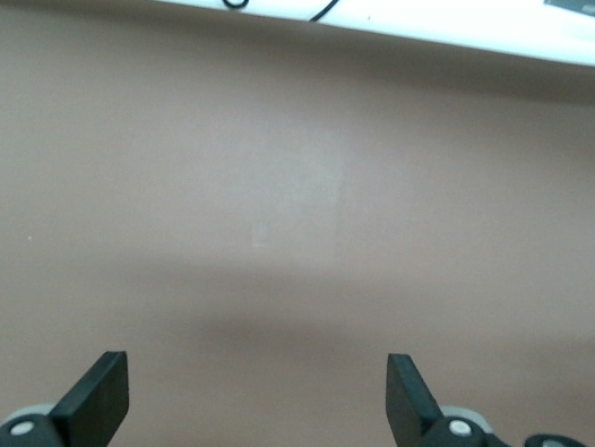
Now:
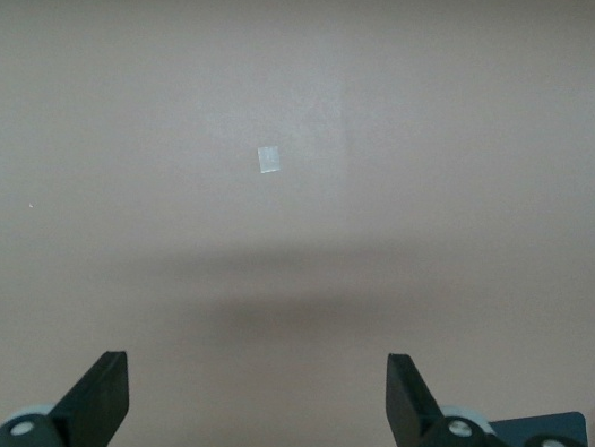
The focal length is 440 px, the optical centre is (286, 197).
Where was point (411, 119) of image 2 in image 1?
[399, 220]
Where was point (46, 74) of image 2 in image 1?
[71, 119]
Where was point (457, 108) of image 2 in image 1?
[443, 217]
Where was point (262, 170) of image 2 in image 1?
[253, 244]
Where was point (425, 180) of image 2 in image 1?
[404, 279]
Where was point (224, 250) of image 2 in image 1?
[203, 312]
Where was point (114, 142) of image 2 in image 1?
[121, 192]
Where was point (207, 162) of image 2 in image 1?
[203, 226]
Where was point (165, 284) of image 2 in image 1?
[141, 335]
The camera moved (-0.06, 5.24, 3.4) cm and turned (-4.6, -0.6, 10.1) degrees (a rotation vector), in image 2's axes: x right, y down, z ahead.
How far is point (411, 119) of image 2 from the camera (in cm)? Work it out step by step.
Match in image 1: (399, 220)
Lens distortion: small
With the camera's turn undone = (399, 220) rotated by (4.6, 0.6, -10.1) degrees = (403, 164)
Shift in y = 164 − 119 = 45 px
Pixels from centre = 164 − 197 = -33 px
Depth = (focal length × move down − pixels from centre × move ahead) ÷ shift = (440 × 5.24 − (-33) × 3.4) ÷ 45 = (2305.6 − (-112.2)) ÷ 45 = 2417.8 ÷ 45 = 53.7 cm
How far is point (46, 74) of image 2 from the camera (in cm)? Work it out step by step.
Match in image 1: (71, 119)
Lens distortion: small
With the camera's turn undone = (71, 119) rotated by (4.6, 0.6, -10.1) degrees = (60, 122)
Shift in y = 122 − 74 = 48 px
Pixels from centre = 122 − 197 = -75 px
Depth = (focal length × move down − pixels from centre × move ahead) ÷ shift = (440 × 5.24 − (-75) × 3.4) ÷ 48 = (2305.6 − (-255)) ÷ 48 = 2560.6 ÷ 48 = 53.3 cm
